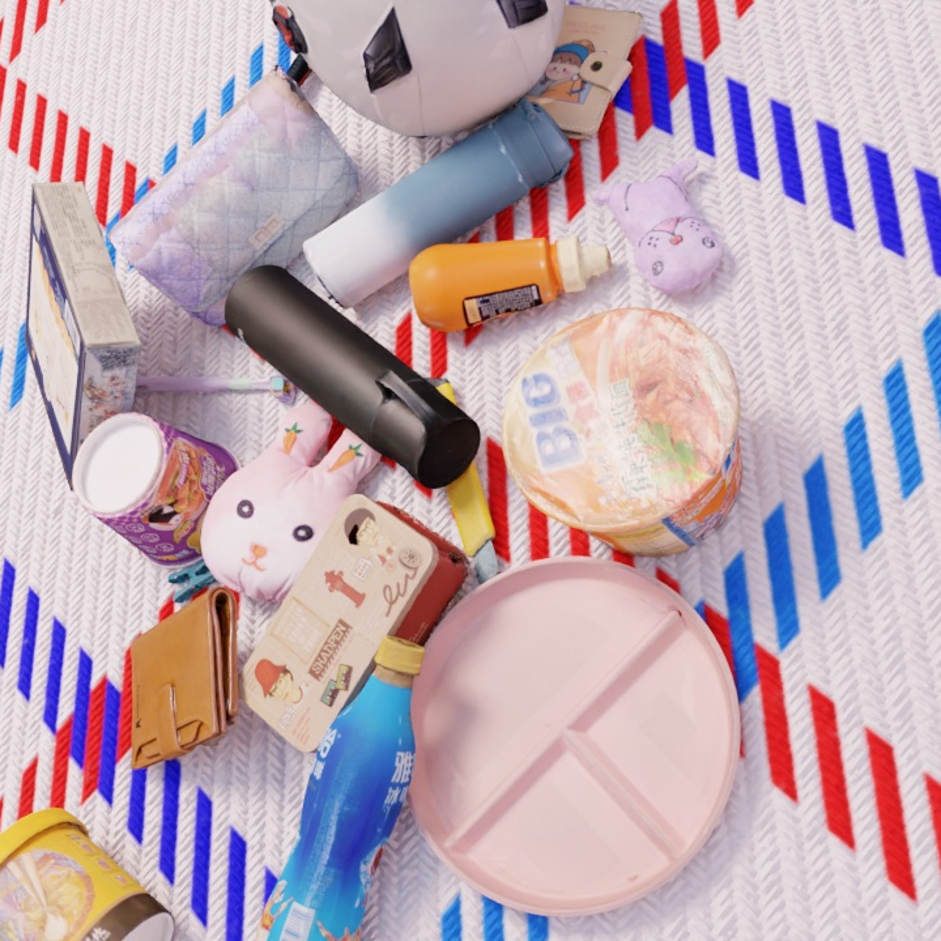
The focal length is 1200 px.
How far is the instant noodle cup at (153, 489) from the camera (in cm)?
93.1
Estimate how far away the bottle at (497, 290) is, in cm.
90.0
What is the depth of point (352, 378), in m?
0.86
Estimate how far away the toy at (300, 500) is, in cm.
90.5
